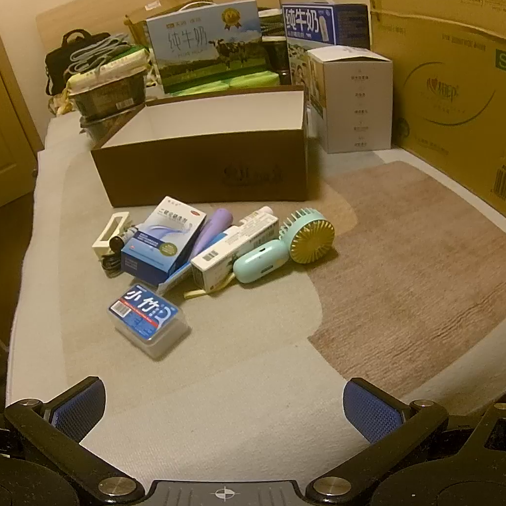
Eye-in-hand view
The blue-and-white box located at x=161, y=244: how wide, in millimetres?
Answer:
72 millimetres
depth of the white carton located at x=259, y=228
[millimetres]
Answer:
446 millimetres
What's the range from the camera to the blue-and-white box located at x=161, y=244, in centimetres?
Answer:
44.6 centimetres
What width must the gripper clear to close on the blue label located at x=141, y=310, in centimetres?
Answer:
4.7 centimetres
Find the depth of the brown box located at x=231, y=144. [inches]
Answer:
19.4 inches
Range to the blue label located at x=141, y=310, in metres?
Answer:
0.393 metres
